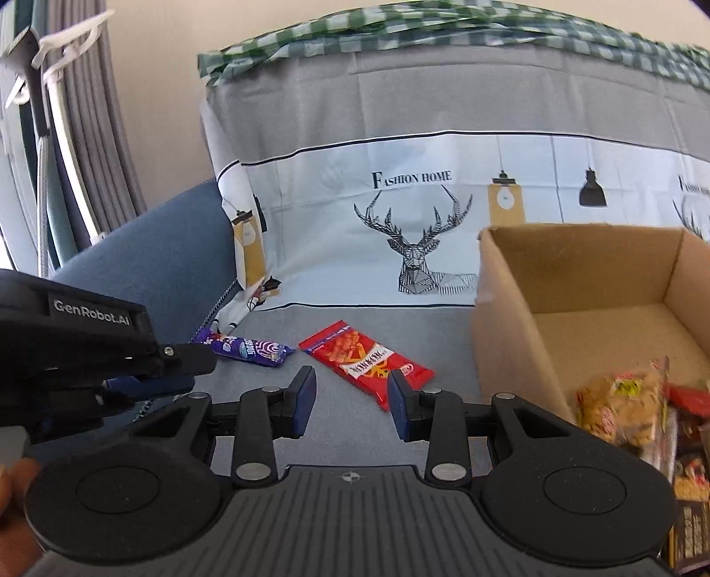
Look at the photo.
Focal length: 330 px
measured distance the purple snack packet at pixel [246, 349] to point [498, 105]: 525 millimetres
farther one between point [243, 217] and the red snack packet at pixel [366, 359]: point [243, 217]
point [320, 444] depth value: 264 millimetres
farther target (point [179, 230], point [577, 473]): point [179, 230]
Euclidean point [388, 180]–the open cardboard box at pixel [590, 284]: 340 millimetres
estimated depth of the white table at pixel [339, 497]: not in the image
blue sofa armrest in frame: yes
